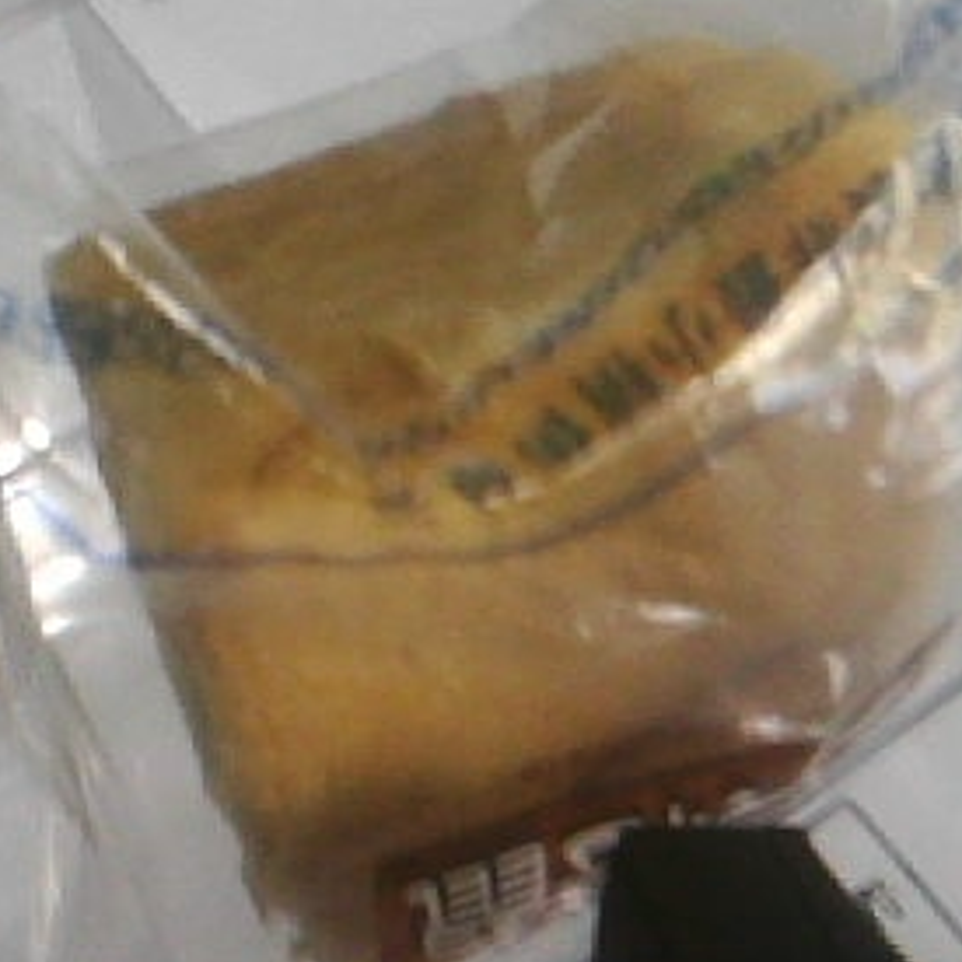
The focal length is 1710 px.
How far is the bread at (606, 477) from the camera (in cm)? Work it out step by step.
Physical size ≈ 7.1 cm
Edge pixels: (160, 631), (878, 384)
Size in pixels = √((878 - 160)² + (631 - 384)²) = 759 px
Distance from the camera = focal length × physical size / size in pixels = 1710 × 7.1 / 759 = 16.0 cm
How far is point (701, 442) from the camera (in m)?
0.151
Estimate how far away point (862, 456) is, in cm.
16.0
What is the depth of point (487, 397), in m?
0.147
